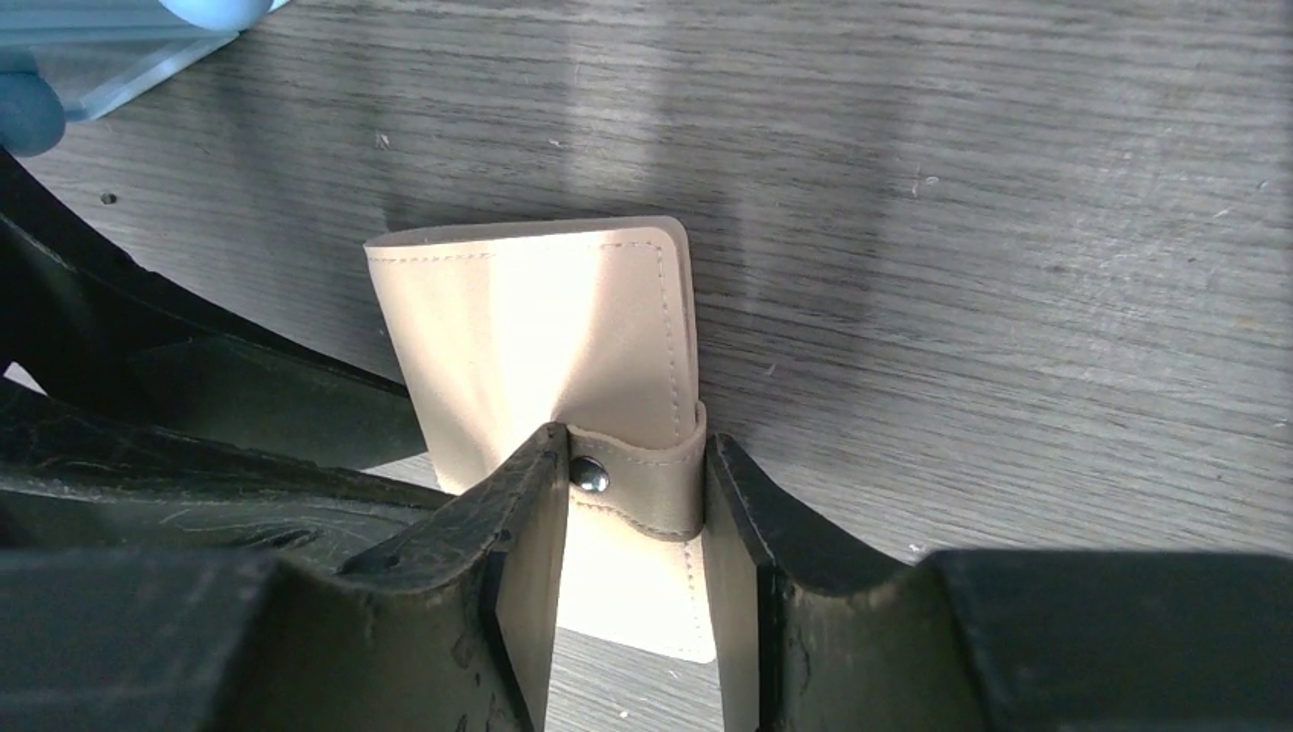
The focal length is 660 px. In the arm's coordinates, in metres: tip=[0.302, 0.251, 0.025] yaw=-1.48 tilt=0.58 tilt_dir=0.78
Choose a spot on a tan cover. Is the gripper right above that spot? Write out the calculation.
Tan cover: pixel (540, 321)
Spot straight below the gripper: (636, 442)
Gap right in the image ≈ -0.018 m
Gap up in the image ≈ 0.030 m
Image right, in the arm's axes = (cos(yaw), sin(yaw)) = (cos(-1.48), sin(-1.48)) = (0.091, -0.996)
Image up, in the arm's axes = (-sin(yaw), cos(yaw)) = (0.996, 0.091)
Move = gap right × image right + gap up × image up = -0.018 × (0.091, -0.996) + 0.030 × (0.996, 0.091) = (0.028, 0.021) m
Target = tip + move = (0.302, 0.251) + (0.028, 0.021) = (0.330, 0.272) m
Distance to move = √(0.028² + 0.021²) = 0.035 m
Lined up (within 0.02 m)? 0.035 ≥ 0.02, so no
